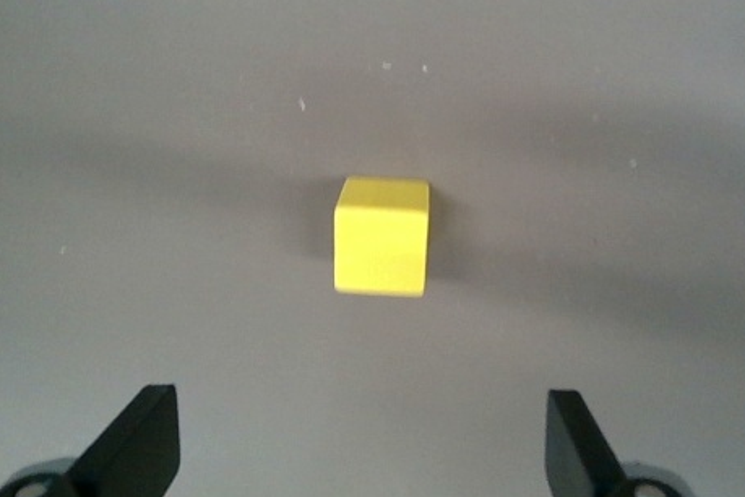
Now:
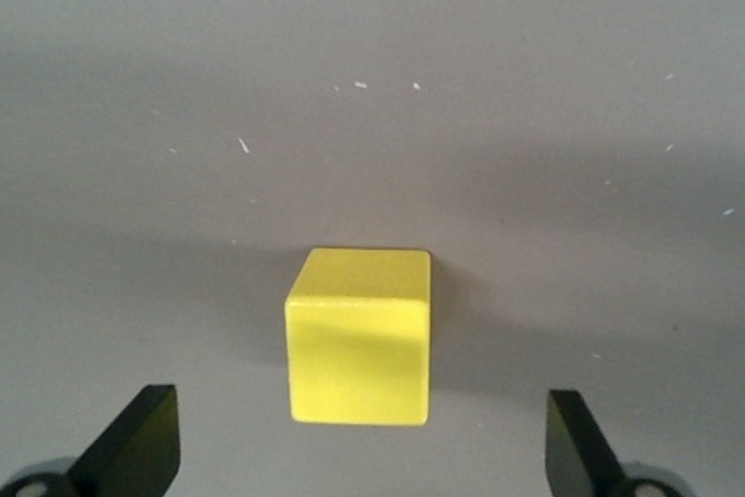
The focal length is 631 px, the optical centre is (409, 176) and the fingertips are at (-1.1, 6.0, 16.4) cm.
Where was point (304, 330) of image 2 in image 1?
[346, 229]
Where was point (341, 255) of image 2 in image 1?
[368, 181]
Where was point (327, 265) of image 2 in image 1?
[359, 187]
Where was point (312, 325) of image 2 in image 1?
[352, 226]
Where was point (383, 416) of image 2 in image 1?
[394, 288]
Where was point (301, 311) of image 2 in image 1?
[344, 216]
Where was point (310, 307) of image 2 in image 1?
[351, 213]
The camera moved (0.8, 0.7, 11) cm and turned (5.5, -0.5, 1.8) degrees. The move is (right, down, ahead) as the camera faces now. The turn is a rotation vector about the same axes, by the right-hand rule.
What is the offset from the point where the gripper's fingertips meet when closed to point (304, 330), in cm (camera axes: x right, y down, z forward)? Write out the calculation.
Same point in image 1: (346, 229)
Lens distortion: small
Corrected for the turn = (346, 229) rotated by (-5.5, 0.5, -1.8) degrees = (353, 293)
Shift in x = 353 - 304 = 49 px
Pixels from centre = 353 - 409 = -56 px
Depth = (focal length * move right - pixels from centre * move ahead) / shift = (631 * 0.8 - (-56) * 11) / 49 = (504.8 - (-616)) / 49 = 1120.8 / 49 = 22.9 cm
Right of the camera = (x - centre x) * depth / focal length = (304 - 409) * 22.9 / 631 = -3.8 cm
Down from the camera = (y - centre y) * depth / focal length = (330 - 176) * 22.9 / 631 = 5.6 cm
Offset = (right, down, depth) - fingertips = (-3.8, 5.6, 22.9) - (-1.1, 6.0, 16.4) = (-2.7, -0.4, 6.5) cm
If I closed now, would that point be between the fingertips? no
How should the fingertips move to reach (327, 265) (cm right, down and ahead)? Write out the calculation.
Same point in image 1: (359, 187)
Lens distortion: small
Corrected for the turn = (359, 187) rotated by (-5.5, 0.5, -1.8) degrees = (366, 249)
Shift in x = 366 - 327 = 39 px
Pixels from centre = 366 - 409 = -43 px
Depth = (focal length * move right - pixels from centre * move ahead) / shift = (631 * 0.8 - (-43) * 11) / 39 = (504.8 - (-473)) / 39 = 977.8 / 39 = 25.1 cm
Right of the camera = (x - centre x) * depth / focal length = (327 - 409) * 25.1 / 631 = -3.3 cm
Down from the camera = (y - centre y) * depth / focal length = (265 - 176) * 25.1 / 631 = 3.5 cm
Offset = (right, down, depth) - fingertips = (-3.3, 3.5, 25.1) - (-1.1, 6.0, 16.4) = (-2.2, -2.5, 8.7) cm
If I closed now, would that point be between the fingertips? no
